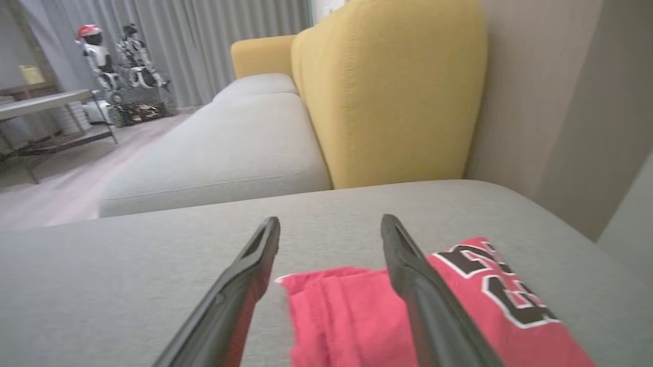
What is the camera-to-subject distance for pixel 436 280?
0.251ft

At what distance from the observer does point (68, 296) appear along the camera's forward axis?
10.24 inches

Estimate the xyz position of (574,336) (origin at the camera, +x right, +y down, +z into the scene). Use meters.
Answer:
(0.205, 0.110, 0.197)

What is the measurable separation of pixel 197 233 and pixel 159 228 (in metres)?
0.072

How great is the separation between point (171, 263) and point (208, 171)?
0.355 metres

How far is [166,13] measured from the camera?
289.7 centimetres

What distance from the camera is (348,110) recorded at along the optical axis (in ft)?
1.625

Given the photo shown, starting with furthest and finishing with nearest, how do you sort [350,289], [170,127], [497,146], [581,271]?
[170,127] → [497,146] → [581,271] → [350,289]

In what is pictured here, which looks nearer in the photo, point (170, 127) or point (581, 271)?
point (581, 271)

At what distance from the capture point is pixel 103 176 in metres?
1.562

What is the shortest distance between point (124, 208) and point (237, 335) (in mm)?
660

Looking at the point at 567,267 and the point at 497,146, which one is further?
the point at 497,146

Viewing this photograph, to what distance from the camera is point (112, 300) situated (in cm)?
25.2

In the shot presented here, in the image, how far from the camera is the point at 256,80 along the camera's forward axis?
223.6cm

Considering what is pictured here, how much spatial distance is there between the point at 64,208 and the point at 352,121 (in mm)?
1606

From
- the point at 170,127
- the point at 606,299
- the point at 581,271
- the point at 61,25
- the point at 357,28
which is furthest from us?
the point at 61,25

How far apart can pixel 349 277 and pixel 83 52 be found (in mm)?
4096

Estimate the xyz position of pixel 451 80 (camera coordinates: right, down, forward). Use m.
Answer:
(0.234, -0.233, 0.467)

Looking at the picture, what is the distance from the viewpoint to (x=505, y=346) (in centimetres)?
15.3

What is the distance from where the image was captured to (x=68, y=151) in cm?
211.3

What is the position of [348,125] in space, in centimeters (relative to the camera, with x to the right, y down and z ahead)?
(4.5, -16.0, 51.2)

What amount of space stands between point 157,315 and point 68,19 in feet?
14.684

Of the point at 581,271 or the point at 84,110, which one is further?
the point at 84,110
